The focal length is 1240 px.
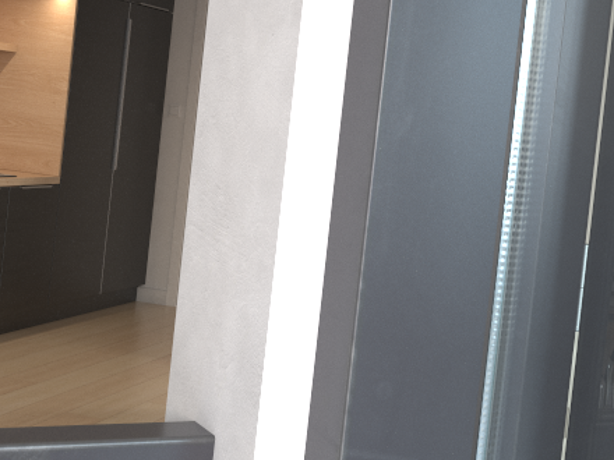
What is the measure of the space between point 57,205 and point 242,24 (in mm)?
6195

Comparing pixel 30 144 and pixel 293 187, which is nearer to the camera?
pixel 293 187

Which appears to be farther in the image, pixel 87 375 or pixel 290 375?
pixel 87 375

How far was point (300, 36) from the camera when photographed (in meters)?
0.95

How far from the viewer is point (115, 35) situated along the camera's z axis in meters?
7.43

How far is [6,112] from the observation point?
7.15 meters

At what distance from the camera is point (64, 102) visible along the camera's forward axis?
277 inches

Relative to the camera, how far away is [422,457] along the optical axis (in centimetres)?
98

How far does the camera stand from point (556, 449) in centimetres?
91

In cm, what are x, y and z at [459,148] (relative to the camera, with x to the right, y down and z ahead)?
(12, -6, 96)

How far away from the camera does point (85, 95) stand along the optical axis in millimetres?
7213

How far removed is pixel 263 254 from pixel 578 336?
26cm

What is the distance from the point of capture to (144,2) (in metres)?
7.71

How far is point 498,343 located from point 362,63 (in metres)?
0.25

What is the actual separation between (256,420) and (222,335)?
10cm

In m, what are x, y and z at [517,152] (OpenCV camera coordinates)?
(0.17, -0.06, 0.97)

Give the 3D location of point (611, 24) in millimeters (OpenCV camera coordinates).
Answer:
(221, -149, 876)

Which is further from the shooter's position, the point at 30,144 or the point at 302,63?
the point at 30,144

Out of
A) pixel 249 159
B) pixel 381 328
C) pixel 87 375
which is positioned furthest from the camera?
pixel 87 375

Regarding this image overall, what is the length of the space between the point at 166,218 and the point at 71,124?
50.6 inches

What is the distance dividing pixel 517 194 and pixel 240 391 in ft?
0.90

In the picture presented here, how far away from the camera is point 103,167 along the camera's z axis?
7536 millimetres

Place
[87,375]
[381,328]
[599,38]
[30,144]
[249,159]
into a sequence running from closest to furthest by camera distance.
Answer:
[599,38], [381,328], [249,159], [87,375], [30,144]
